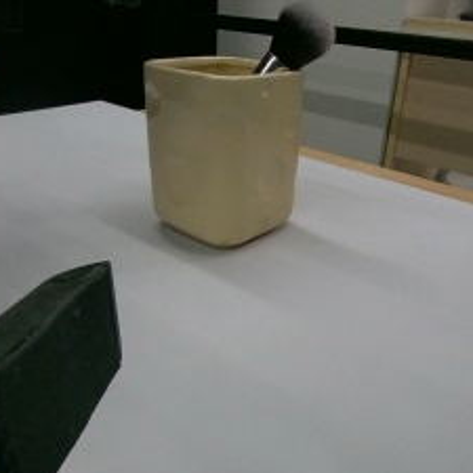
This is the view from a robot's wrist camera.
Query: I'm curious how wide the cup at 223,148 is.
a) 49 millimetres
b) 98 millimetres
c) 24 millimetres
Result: b)
